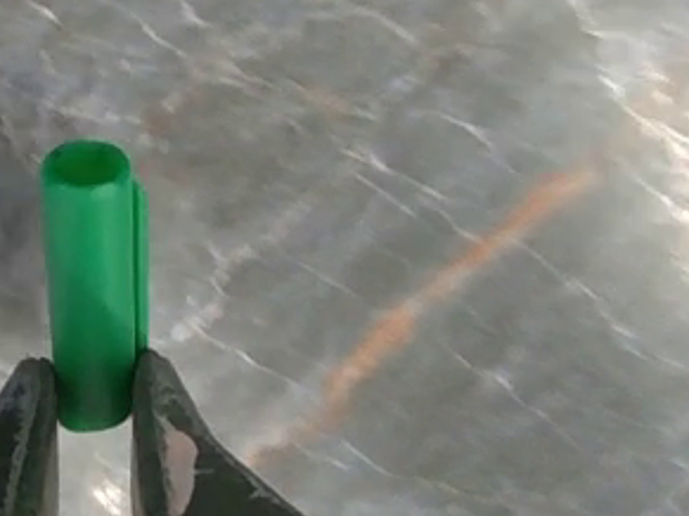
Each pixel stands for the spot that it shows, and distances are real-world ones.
1. How far off is point x=448, y=31 from point x=654, y=110?
Roughly 36 mm.
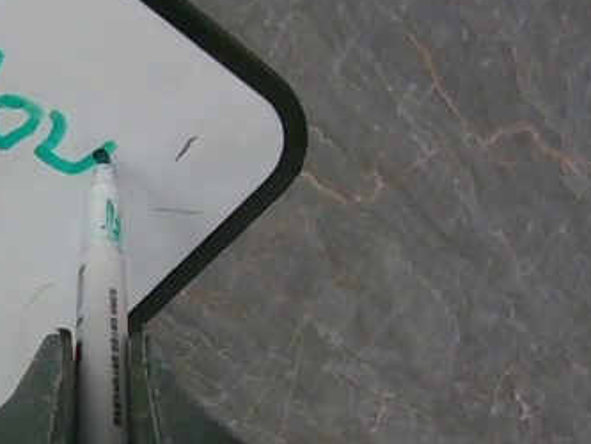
2. How far off is point x=425, y=309 from point x=432, y=393?
Roughly 46 mm.
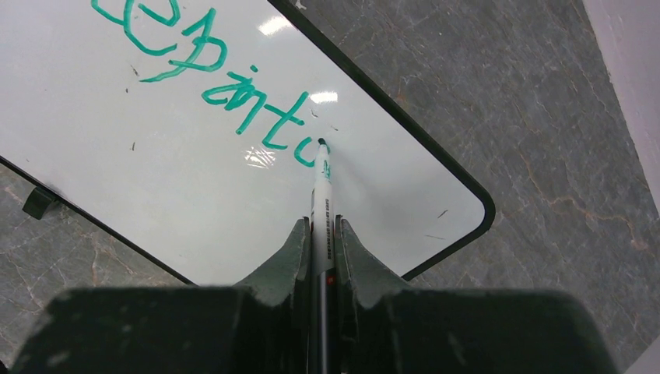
3. How far off is point x=619, y=124 from point x=86, y=72?
Roughly 588 mm.
